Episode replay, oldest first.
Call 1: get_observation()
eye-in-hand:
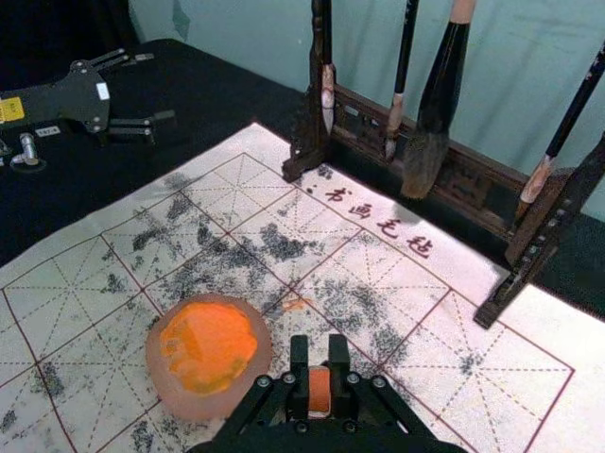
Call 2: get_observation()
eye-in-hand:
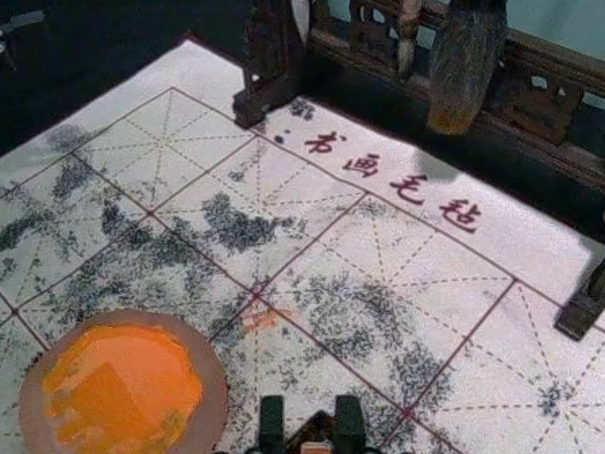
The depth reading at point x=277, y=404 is 0.151 metres.
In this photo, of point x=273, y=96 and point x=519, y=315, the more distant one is point x=273, y=96.
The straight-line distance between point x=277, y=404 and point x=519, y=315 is 0.167 metres.
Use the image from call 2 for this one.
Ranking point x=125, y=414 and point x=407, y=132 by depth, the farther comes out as point x=407, y=132.
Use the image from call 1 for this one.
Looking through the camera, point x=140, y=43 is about 0.886 metres away.
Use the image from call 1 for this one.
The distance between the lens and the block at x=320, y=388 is 0.151 metres.
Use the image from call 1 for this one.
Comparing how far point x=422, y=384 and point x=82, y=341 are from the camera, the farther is point x=82, y=341.
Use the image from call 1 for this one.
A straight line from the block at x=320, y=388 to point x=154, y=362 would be 0.183 metres long.
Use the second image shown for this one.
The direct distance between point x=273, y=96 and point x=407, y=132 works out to 0.099 metres.
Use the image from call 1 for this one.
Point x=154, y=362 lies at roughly 0.284 metres from the camera.
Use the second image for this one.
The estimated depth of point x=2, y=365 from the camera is 0.274 metres.
